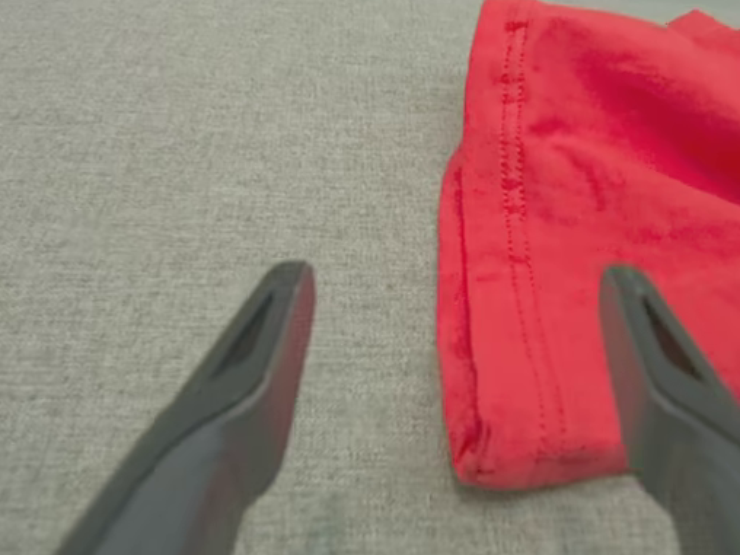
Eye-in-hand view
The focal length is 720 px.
For the log: distance between the spot at (x=187, y=481) and the spot at (x=519, y=19) in meters? Just the number. Answer: 0.185
Figure out the depth difference between the spot at (x=79, y=96) and the closer spot at (x=456, y=471)
Report lengths in meters. Just the number. Answer: 0.096
Would you say the spot at (x=545, y=159) is behind the spot at (x=187, y=481), depth-wise, from the camera's view? (yes/no) Answer: yes
Give me the depth of the spot at (x=650, y=417). Report lengths in meters. Just the number. Answer: 0.080
Give an estimate of the distance between the spot at (x=456, y=471) and the spot at (x=79, y=96). Report lengths in meters. Just the number. Answer: 0.178
How far do you reckon the spot at (x=545, y=159) is from the spot at (x=410, y=366) in meters? Just the number. Answer: 0.075
